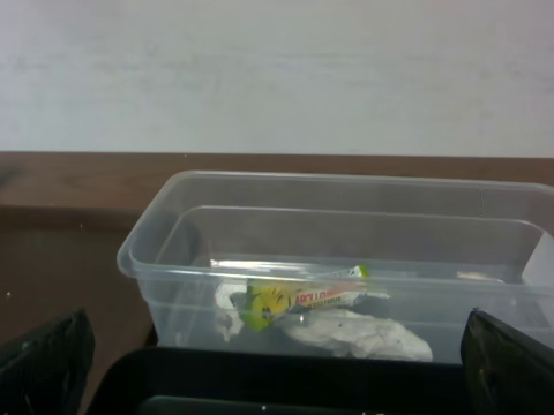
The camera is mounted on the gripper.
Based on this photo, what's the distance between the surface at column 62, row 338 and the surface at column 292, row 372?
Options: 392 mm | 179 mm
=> 179 mm
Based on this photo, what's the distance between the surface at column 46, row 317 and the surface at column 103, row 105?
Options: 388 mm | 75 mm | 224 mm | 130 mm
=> 388 mm
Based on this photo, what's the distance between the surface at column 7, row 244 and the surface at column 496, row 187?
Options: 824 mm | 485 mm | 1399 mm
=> 485 mm
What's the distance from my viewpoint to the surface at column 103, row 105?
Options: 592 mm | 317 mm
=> 592 mm
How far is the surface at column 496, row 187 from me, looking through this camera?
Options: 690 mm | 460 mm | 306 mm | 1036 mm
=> 306 mm
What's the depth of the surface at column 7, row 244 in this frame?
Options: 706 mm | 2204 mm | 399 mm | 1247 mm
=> 399 mm
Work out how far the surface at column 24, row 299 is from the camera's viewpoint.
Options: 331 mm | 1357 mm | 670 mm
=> 331 mm
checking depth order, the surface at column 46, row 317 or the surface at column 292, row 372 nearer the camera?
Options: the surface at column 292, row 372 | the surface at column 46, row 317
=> the surface at column 292, row 372
